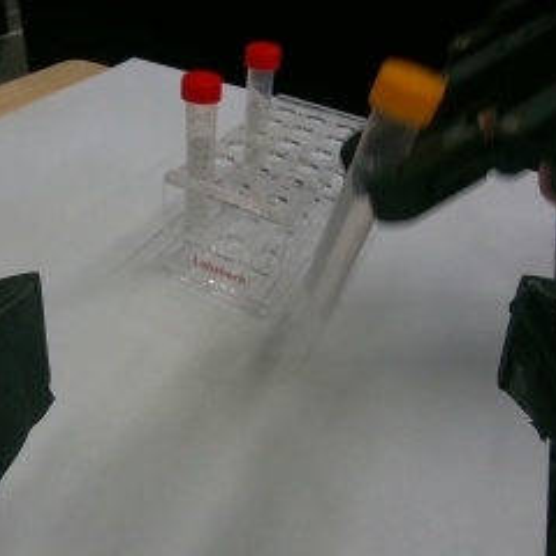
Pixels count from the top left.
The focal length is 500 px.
width check, the orange cap vs 0.9 cm: is it wider
(A) Yes
(B) No
Answer: A
Checking: how far is the orange cap from my camera right now?
(A) 22.2 cm
(B) 32.9 cm
(C) 15.1 cm
(D) 48.6 cm
Answer: C
